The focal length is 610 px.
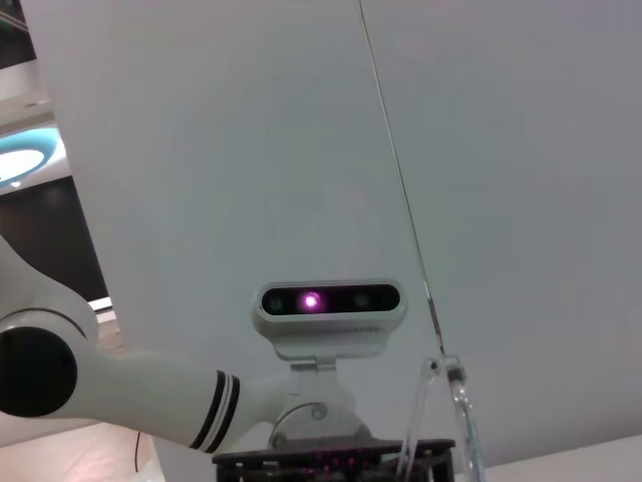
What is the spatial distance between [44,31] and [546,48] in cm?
61.5

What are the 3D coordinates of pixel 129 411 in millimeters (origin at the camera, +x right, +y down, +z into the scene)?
(-135, 115, 418)

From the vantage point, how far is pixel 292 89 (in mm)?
747

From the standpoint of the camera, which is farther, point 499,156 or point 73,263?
point 73,263

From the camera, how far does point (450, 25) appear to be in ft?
2.37

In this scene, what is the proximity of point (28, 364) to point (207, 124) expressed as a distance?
435mm

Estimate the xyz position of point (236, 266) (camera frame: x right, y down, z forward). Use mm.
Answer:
(-116, 30, 765)

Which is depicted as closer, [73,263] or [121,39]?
[121,39]

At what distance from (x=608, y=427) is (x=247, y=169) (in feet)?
1.76

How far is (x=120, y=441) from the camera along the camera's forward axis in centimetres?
261.0

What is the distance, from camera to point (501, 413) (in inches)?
29.20

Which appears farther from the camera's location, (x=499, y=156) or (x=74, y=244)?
(x=74, y=244)

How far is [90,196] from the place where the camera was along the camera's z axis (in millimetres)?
779

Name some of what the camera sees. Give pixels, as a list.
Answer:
- clear temple (464,414)

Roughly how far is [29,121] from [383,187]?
2846 mm

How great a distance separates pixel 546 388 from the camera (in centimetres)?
73.7

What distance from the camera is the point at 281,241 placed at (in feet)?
2.49

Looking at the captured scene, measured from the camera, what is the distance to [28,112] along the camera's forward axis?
120.15 inches
